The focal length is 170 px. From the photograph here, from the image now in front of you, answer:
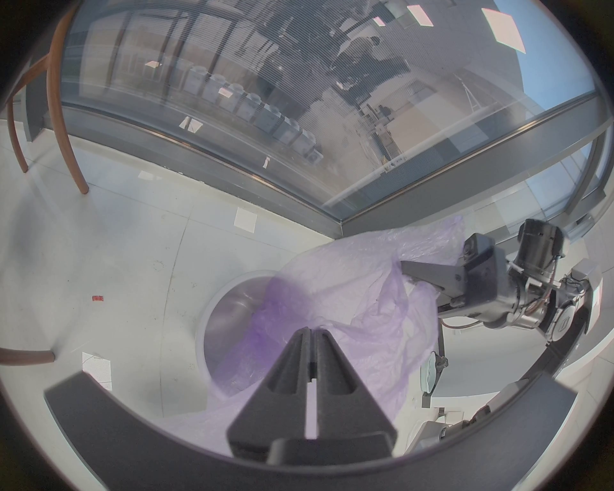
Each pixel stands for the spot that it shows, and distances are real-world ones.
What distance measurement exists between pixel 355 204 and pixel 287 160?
36.0 cm

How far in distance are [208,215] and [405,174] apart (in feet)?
2.348

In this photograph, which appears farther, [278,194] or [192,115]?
[278,194]

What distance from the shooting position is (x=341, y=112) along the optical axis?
37.8 cm

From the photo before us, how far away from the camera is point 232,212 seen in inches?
20.62

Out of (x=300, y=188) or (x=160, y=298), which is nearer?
(x=160, y=298)

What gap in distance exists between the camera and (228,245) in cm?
47.8

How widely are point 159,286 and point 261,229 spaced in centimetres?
37.1

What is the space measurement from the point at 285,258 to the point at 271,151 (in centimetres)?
38.1

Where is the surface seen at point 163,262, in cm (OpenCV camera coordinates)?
(-35.4, 4.1, 33.1)

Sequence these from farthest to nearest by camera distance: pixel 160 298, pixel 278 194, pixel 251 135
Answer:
pixel 278 194 → pixel 251 135 → pixel 160 298

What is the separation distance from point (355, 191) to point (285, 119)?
0.393m

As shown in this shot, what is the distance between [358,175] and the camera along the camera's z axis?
58.5 centimetres

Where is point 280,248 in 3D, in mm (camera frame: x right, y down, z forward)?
(-100, 10, 622)

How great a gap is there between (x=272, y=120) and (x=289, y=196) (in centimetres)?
31.5

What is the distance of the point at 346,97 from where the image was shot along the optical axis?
0.339 metres

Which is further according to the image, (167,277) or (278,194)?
(278,194)

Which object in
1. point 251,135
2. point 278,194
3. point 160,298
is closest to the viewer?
point 160,298

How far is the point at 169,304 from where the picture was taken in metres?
0.313

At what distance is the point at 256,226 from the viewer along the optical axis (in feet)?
1.897

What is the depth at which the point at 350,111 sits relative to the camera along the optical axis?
14.67 inches

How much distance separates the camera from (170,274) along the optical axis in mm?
336

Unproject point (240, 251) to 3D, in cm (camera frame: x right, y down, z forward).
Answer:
(-20.7, 1.9, 50.1)
